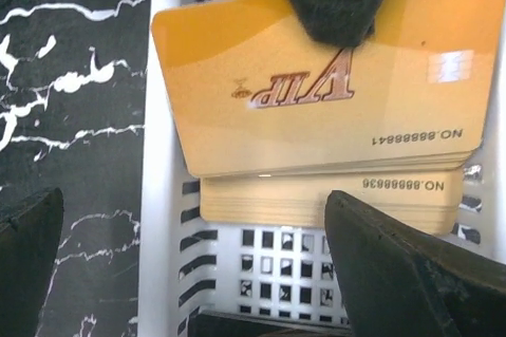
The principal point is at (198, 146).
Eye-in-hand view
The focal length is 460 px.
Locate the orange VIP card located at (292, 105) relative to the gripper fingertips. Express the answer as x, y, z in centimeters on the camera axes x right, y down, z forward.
[2.9, -2.9, -2.1]

